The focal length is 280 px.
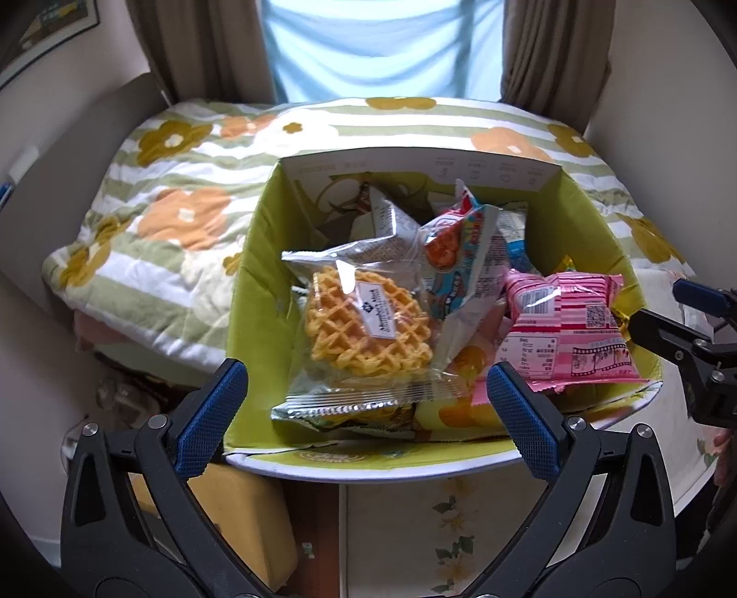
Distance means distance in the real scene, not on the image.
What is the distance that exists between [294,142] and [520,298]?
0.900 m

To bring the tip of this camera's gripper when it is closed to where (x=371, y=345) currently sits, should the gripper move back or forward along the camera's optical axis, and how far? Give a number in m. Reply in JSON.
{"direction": "forward", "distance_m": 0.029}

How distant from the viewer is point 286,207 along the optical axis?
264mm

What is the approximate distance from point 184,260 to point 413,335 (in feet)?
1.952

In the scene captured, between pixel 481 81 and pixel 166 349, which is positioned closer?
pixel 166 349

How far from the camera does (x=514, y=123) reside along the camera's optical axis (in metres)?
0.906

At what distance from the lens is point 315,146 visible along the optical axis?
833 millimetres

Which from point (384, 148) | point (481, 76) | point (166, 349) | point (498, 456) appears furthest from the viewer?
point (481, 76)

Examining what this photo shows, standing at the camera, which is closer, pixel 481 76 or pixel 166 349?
pixel 166 349

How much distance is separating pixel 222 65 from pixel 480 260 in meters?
1.517

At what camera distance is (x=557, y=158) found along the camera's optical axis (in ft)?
2.626

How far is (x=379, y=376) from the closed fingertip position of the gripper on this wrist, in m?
0.036

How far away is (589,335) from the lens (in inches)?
5.43

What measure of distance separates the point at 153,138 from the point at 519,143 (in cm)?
139.7

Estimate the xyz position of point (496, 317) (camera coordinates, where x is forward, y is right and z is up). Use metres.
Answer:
(0.189, 0.092, -0.025)

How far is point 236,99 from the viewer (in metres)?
1.099

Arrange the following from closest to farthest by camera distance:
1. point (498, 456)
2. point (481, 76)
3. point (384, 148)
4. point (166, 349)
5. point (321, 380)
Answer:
point (498, 456) → point (321, 380) → point (384, 148) → point (166, 349) → point (481, 76)

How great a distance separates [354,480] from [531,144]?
113.2 centimetres

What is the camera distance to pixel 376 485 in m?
0.203

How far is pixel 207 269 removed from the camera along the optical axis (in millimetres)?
560

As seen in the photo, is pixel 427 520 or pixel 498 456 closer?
pixel 498 456

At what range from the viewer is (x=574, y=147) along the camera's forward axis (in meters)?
0.845

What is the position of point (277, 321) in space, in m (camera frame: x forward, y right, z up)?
(0.216, -0.072, -0.031)

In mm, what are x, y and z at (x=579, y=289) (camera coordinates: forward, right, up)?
(154, 143, -4)

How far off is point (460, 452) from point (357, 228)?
22.4cm

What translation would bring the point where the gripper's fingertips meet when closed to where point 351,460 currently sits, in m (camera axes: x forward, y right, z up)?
(0.010, -0.009, -0.068)

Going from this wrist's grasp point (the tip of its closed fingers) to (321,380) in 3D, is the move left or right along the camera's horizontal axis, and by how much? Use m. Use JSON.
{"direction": "left", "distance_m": 0.028}
